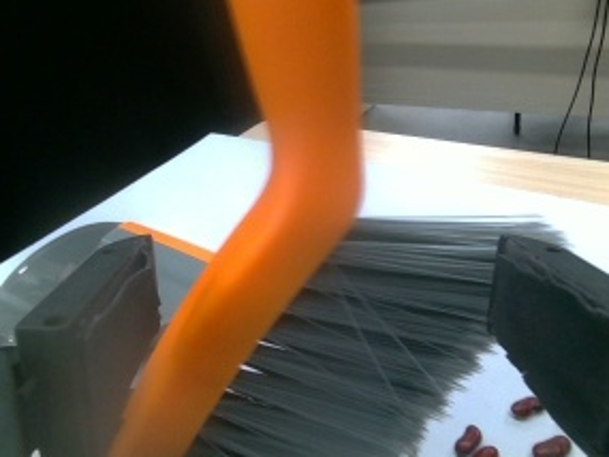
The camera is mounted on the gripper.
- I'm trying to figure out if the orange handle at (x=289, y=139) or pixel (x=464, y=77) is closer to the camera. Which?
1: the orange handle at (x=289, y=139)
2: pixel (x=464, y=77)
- 1
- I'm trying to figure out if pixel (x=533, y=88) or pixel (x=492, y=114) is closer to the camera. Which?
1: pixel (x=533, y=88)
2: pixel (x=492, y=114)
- 1
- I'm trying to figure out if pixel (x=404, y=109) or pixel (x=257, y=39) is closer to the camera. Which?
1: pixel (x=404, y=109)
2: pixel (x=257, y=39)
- 2
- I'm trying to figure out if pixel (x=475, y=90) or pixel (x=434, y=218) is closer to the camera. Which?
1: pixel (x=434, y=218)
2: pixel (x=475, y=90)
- 1
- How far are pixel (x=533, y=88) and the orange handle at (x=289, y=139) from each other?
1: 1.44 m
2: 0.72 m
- 1
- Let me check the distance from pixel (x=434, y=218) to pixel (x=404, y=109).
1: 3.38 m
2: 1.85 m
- 2
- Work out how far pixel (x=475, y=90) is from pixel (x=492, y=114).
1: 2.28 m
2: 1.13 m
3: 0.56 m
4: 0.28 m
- 3
